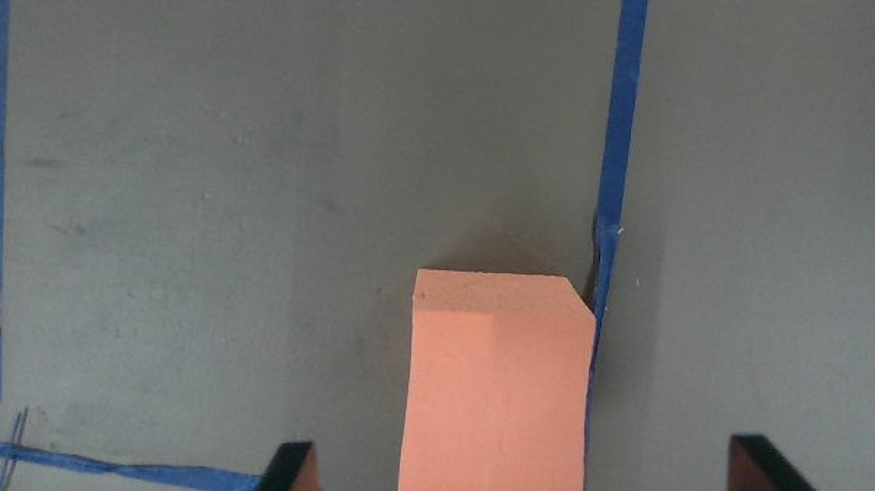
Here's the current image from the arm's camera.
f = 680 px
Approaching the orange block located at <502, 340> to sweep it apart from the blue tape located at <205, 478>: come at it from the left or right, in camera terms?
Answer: Left
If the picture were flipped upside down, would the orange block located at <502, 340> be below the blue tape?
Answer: Yes
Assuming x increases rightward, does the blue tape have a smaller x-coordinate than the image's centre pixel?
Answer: Yes
